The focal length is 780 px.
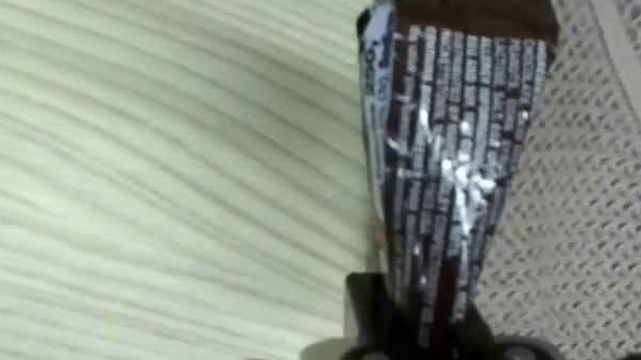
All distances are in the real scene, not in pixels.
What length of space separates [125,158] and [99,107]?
0.015 m

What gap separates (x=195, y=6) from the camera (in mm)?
199

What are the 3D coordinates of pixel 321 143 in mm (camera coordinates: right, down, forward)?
(0, -10, 214)

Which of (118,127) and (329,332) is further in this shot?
(329,332)

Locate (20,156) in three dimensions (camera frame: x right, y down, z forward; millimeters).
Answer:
(-78, -6, 197)

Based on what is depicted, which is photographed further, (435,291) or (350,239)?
(350,239)

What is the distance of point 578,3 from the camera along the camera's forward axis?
0.203 meters

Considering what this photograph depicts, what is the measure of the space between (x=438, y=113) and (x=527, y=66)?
0.015m

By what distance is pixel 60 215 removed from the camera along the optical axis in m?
0.202

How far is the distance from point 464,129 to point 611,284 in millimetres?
130

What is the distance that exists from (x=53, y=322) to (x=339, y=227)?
8.4cm

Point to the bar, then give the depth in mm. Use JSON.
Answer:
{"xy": [459, 144], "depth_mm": 129}

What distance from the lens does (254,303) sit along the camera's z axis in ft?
0.720

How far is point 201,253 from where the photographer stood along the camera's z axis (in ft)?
0.698

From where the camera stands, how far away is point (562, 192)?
22.2cm

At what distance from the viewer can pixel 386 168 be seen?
130mm

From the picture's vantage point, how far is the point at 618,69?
21.6 cm

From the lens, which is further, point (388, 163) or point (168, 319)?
point (168, 319)
